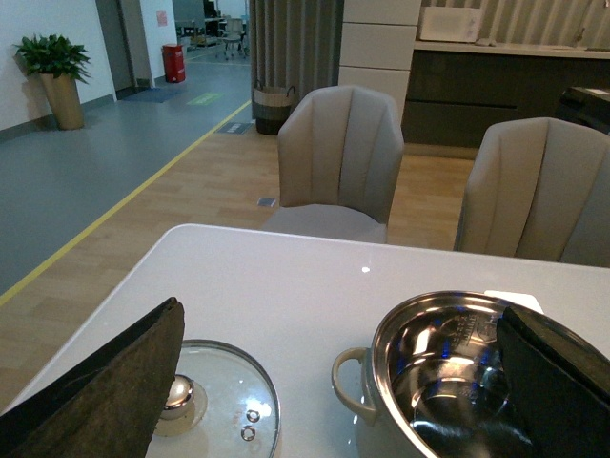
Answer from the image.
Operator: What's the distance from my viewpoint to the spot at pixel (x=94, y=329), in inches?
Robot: The camera is 22.7 inches from the spot at pixel (x=94, y=329).
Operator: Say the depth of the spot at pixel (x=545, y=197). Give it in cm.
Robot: The camera is 113.9 centimetres from the spot at pixel (x=545, y=197).
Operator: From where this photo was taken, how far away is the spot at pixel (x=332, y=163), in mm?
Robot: I'd estimate 1549 millimetres.
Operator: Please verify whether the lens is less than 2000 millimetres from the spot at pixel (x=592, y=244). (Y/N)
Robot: Y
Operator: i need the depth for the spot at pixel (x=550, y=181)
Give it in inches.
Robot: That's 44.2 inches.
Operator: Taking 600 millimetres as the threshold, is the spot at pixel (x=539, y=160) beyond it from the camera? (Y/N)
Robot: Y
